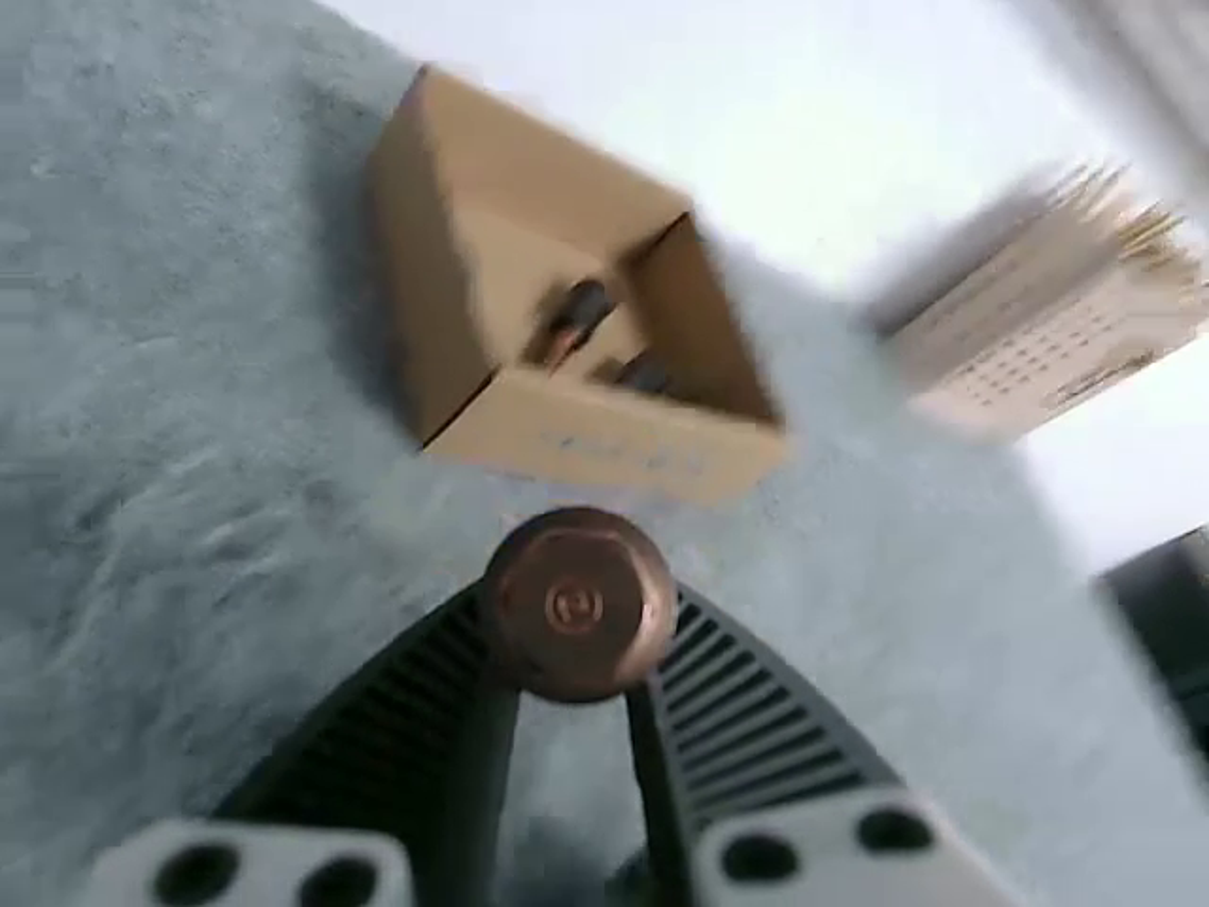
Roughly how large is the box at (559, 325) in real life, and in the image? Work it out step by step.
Actual span ≈ 17.8 cm
Edges: (379, 232), (785, 443)
Span in pixels = sqrt((785 - 379)^2 + (443 - 232)^2) = 458 px
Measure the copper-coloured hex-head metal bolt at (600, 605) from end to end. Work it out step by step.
Actual span ≈ 2.3 cm
Edges: (480, 605), (675, 605)
Span in pixels = 675 - 480 = 195 px
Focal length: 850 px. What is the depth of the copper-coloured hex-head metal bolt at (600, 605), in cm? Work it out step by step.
Depth = focal length * actual span / span in pixels = 850 * 2.3 / 195 = 10.0 cm
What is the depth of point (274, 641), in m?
0.21
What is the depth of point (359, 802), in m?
0.09
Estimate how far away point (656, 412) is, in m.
0.29
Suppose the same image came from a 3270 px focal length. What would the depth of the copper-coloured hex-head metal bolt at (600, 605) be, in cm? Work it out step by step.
Depth = focal length * actual span / span in pixels = 3270 * 2.3 / 195 = 38.6 cm
